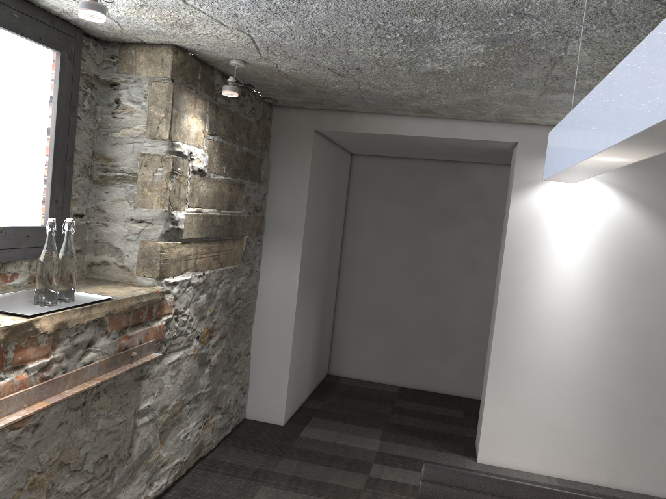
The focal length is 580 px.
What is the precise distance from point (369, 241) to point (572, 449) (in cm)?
236

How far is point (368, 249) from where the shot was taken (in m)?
5.14

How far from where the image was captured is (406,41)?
2.13 m

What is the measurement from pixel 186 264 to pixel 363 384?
270cm

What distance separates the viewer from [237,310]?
11.7ft

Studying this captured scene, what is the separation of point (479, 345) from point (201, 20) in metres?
3.73

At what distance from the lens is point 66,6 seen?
215 cm

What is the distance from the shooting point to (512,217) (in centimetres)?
356

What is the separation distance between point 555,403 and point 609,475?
529mm

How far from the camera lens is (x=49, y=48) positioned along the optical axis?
2.27 m

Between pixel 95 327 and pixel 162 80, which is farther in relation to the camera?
pixel 162 80

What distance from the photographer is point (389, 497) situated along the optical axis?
10.2 feet

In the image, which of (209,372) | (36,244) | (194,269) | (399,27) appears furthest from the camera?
(209,372)

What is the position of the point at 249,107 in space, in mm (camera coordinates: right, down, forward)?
(-487, -829, 3363)

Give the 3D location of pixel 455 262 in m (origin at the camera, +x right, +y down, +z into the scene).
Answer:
(1.06, 0.11, 4.99)

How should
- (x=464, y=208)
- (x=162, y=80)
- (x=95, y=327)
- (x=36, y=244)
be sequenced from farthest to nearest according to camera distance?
(x=464, y=208) → (x=162, y=80) → (x=36, y=244) → (x=95, y=327)

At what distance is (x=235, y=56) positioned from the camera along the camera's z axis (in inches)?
104

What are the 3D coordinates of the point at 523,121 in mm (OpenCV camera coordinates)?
(1134, -766, 3439)

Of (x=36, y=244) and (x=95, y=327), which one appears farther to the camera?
(x=36, y=244)

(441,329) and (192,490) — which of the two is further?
(441,329)

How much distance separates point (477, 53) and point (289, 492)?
2328 millimetres

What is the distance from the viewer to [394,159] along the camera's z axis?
5058mm

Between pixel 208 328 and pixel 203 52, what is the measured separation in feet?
4.76
